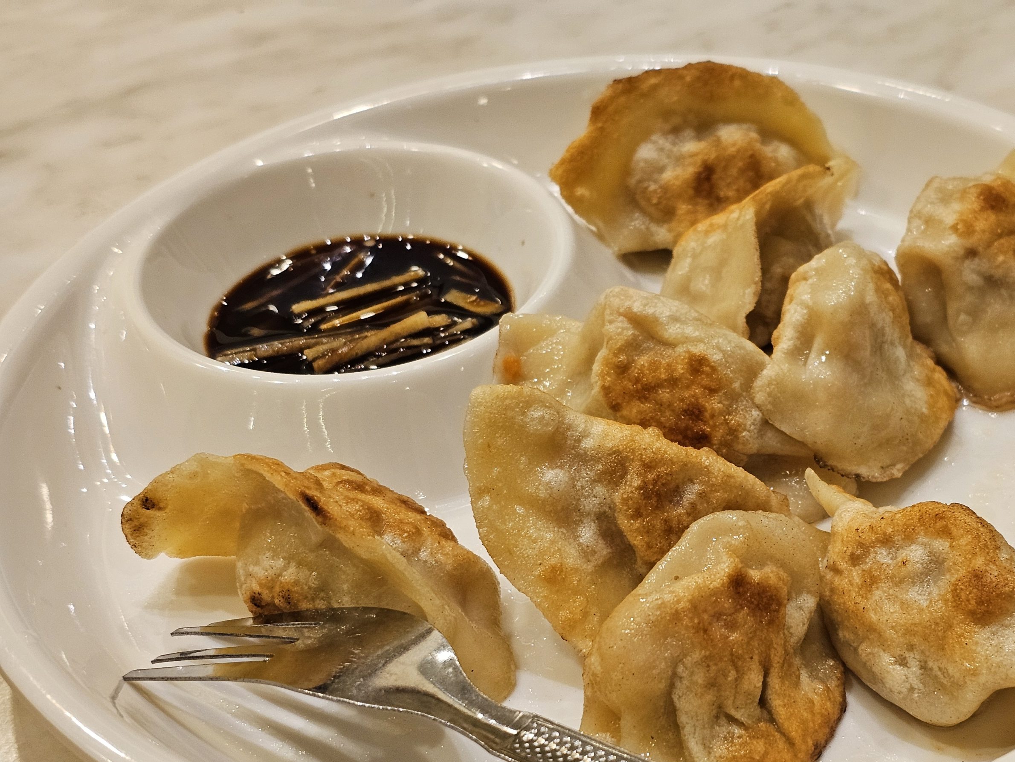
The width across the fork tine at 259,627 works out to 0.3 centimeters.
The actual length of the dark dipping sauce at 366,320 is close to 7.7 centimeters.
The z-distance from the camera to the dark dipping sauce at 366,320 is 35.3 centimeters.
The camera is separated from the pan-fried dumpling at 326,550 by 27.0 centimeters.
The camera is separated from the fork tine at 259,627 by 25.7 centimeters.
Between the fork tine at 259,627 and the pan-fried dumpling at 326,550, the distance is 2.1 centimeters.
